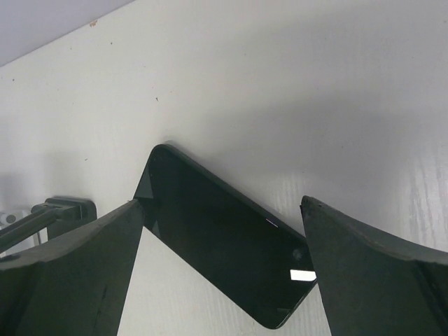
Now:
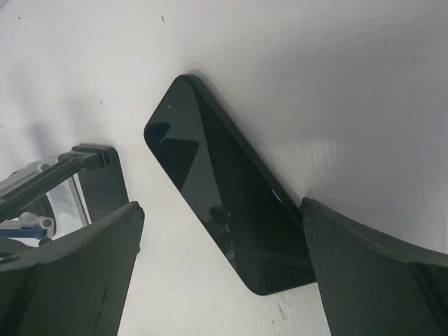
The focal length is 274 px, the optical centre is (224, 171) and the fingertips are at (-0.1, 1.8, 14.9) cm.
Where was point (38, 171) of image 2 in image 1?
[2, 221]
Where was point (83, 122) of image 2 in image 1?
[64, 176]
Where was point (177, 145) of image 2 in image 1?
[159, 204]
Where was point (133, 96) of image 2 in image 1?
[118, 157]
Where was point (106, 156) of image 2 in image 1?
[83, 209]
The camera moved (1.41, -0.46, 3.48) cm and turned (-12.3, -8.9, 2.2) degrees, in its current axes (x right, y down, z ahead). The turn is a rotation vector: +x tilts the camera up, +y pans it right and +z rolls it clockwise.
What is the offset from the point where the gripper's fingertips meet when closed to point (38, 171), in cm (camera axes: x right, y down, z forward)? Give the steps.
In image 1: (2, 221)
Lens distortion: small
With the camera's turn undone = (2, 221) rotated by (12.3, 8.9, -2.2) degrees = (69, 166)
Disparity in x = 69 - 38 = 31 px
Pixels from centre = 69 - 224 = -155 px
Depth = (focal length * move right - pixels from centre * move ahead) / disparity = (274 * 1.41 - (-155) * 3.48) / 31 = (386.34 - (-539.4)) / 31 = 925.74 / 31 = 29.9 cm
Right of the camera ≈ -20.7 cm
Down from the camera ≈ -0.1 cm
From the fingertips = (right, down, depth) - fingertips = (-20.7, -0.1, 29.9) - (-0.1, 1.8, 14.9) = (-20.6, -1.9, 15.0) cm
Between the fingers? no
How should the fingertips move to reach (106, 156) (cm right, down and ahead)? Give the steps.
In image 1: (83, 209)
Lens distortion: small
With the camera's turn undone = (83, 209) rotated by (12.3, 8.9, -2.2) degrees = (135, 153)
Disparity in x = 135 - 106 = 29 px
Pixels from centre = 135 - 224 = -89 px
Depth = (focal length * move right - pixels from centre * move ahead) / disparity = (274 * 1.41 - (-89) * 3.48) / 29 = (386.34 - (-309.72)) / 29 = 696.06 / 29 = 24.0 cm
Right of the camera ≈ -10.5 cm
Down from the camera ≈ -1.3 cm
From the fingertips = (right, down, depth) - fingertips = (-10.5, -1.3, 24.0) - (-0.1, 1.8, 14.9) = (-10.4, -3.1, 9.1) cm
Between the fingers? no
